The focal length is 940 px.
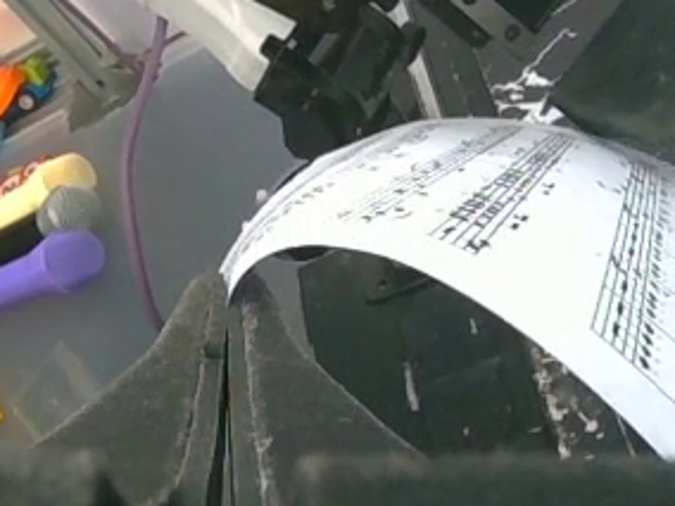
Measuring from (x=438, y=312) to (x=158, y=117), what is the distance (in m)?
0.383

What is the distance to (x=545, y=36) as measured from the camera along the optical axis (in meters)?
0.651

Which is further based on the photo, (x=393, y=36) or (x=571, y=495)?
(x=393, y=36)

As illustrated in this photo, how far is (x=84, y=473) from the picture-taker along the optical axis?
3.5cm

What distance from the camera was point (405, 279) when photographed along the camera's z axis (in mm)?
592

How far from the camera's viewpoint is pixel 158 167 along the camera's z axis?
2.593 ft

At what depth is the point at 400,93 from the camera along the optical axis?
2.217ft

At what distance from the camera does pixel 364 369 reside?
0.566 metres

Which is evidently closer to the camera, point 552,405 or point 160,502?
point 160,502

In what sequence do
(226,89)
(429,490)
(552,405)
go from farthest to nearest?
(226,89) > (552,405) > (429,490)

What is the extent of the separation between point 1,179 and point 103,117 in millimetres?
117

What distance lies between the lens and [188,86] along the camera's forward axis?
841 mm

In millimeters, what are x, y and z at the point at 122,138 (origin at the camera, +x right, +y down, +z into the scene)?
(-199, -105, 841)

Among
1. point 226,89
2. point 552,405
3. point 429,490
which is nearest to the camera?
point 429,490

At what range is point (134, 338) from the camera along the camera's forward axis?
0.678 m

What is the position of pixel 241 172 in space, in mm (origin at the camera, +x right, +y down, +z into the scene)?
(-77, -64, 731)

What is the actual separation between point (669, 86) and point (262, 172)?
0.478 meters

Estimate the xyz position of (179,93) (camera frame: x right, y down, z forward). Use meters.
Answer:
(-0.145, -0.147, 0.839)

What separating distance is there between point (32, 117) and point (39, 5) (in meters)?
0.166

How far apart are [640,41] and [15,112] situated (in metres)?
0.799

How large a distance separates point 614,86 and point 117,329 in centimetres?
48.8

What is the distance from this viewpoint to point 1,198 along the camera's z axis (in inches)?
31.81
